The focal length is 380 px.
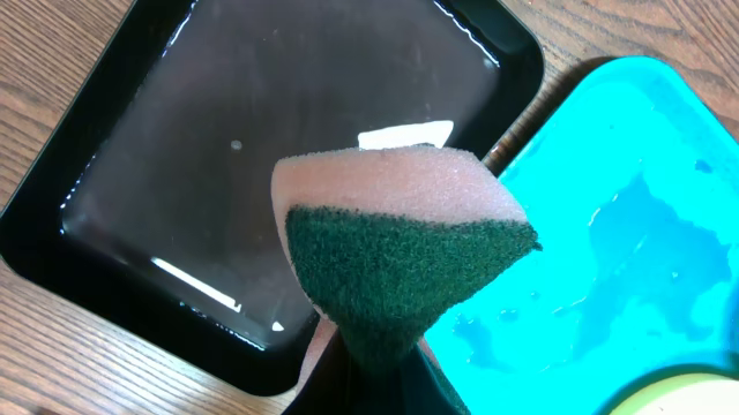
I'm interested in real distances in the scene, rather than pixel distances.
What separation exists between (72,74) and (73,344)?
0.591 ft

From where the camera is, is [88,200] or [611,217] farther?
[611,217]

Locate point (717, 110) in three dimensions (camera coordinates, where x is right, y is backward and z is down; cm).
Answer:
(24.8, -26.6, -7.1)

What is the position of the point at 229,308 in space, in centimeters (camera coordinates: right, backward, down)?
(-9.8, -25.9, 6.9)

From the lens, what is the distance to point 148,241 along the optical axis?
0.786ft

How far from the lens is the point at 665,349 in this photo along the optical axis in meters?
0.31

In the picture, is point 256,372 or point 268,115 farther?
point 256,372

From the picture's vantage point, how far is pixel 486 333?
0.944 ft

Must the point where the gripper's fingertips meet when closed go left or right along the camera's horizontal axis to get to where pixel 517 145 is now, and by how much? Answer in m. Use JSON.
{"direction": "right", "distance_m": 0.100}

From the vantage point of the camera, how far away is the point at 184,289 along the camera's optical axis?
25.1 cm

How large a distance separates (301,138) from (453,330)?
0.587 feet

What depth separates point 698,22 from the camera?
0.813 ft

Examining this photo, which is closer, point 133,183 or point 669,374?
point 133,183

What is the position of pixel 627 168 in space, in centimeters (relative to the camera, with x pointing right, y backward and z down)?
(18.4, -26.6, -2.8)

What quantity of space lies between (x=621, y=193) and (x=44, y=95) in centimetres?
37.9

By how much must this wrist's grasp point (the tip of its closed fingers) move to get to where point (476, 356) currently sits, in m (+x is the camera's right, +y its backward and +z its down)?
(0.084, -0.197, 0.083)

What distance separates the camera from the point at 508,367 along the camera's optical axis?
0.30 meters

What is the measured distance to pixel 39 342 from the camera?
0.833ft

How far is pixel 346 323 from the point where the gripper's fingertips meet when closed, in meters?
0.03

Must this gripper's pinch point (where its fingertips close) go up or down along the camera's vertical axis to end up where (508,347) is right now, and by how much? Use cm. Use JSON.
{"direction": "down", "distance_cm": 7.6}

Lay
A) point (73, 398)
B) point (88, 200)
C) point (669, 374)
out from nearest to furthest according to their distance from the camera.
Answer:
1. point (88, 200)
2. point (73, 398)
3. point (669, 374)

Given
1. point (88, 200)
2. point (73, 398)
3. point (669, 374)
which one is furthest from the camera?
point (669, 374)

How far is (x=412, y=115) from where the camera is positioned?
0.785 feet

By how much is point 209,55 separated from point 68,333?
212 millimetres

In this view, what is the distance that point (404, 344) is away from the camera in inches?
2.83

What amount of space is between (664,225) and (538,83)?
17.1cm

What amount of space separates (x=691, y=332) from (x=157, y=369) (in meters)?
0.42
